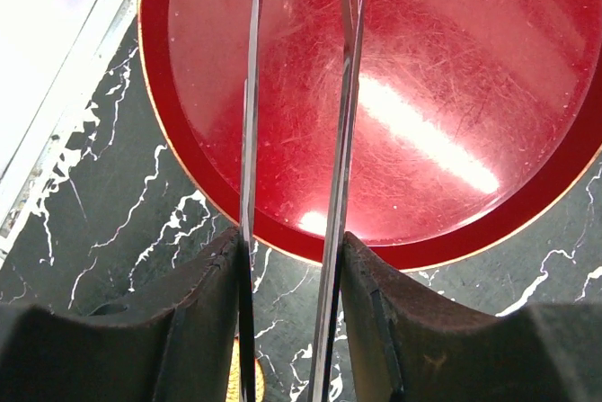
Operator: How long is a straight line from the fingertips to the red tray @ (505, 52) (inches)? Just the number.
Robot: 8.0
